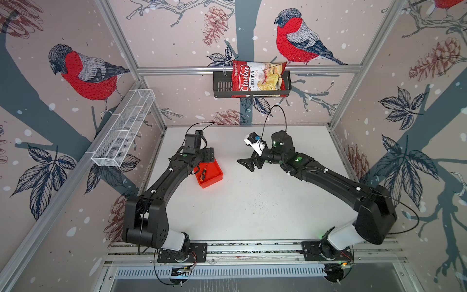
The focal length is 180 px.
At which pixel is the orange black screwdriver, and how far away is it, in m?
(202, 178), 0.954 m
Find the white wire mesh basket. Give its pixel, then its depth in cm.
(127, 123), 81.5 cm
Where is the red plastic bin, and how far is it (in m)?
(212, 176), 0.945 m
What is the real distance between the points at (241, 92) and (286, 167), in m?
0.47
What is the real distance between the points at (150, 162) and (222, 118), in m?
0.55
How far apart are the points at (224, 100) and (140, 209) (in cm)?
80.9
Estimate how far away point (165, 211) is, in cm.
45.6
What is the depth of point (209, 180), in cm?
90.8
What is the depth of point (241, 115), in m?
1.23
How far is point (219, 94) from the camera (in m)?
0.94
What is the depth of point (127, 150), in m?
0.72
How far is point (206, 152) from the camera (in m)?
0.80
